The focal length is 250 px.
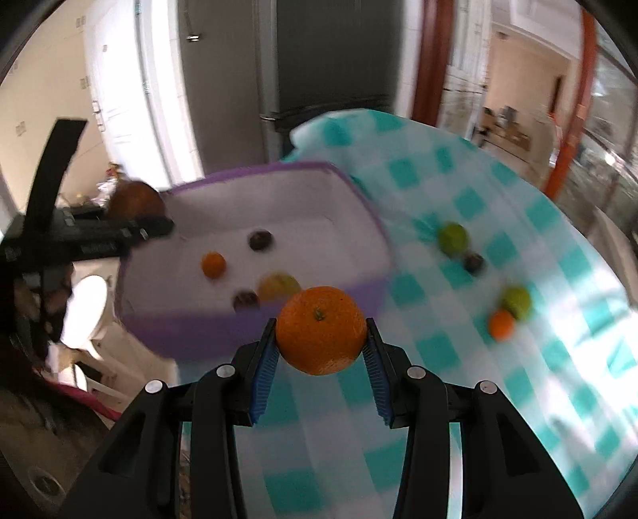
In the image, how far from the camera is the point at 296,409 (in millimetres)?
244

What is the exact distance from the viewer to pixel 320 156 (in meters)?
0.395

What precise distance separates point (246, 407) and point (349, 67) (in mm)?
918

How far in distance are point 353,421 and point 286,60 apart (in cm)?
74.1

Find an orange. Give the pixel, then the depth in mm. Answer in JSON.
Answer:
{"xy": [321, 329], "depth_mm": 101}

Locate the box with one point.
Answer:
[255, 335]

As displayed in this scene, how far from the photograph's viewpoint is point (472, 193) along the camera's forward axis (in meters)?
0.404

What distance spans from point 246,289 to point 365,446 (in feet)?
0.869

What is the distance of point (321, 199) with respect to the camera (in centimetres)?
42.8

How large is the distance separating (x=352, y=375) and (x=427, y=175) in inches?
14.85

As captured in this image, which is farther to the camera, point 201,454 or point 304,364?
point 304,364

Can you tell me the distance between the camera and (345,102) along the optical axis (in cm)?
71.8

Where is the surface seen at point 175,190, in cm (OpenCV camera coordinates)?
(-24.2, -12.5, 34.4)

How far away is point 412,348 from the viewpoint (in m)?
0.296

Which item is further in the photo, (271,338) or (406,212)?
(406,212)

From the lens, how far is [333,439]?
22.2 cm

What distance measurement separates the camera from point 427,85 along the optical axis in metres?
0.839

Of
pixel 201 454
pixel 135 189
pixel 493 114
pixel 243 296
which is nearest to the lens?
pixel 201 454

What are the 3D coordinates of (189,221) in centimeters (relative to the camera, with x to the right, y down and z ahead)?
(-23.7, -8.0, 39.4)
